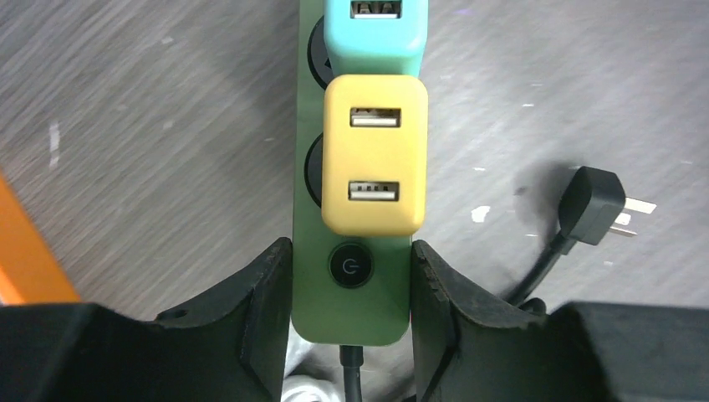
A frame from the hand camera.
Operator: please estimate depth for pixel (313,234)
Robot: It's roughly 128mm from the lens.
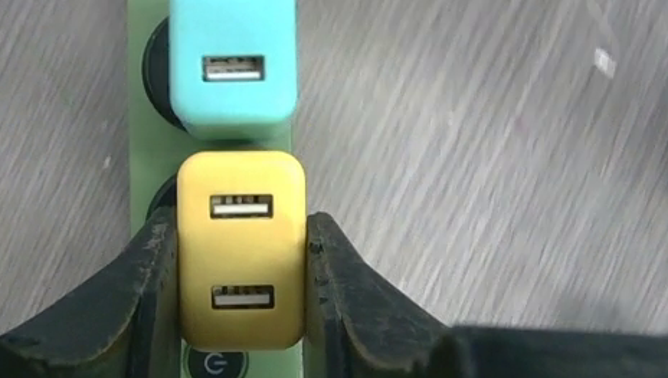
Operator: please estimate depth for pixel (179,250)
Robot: It's roughly 120mm from the lens.
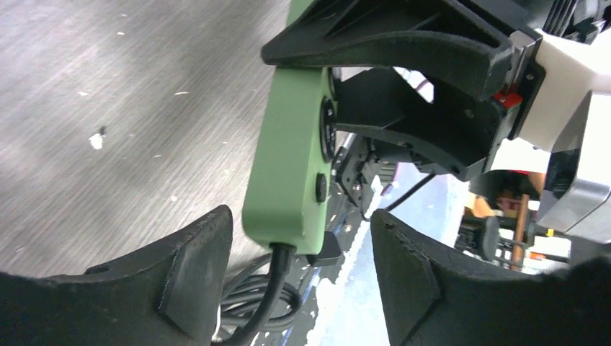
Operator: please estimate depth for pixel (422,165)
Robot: It's roughly 366mm from the lens.
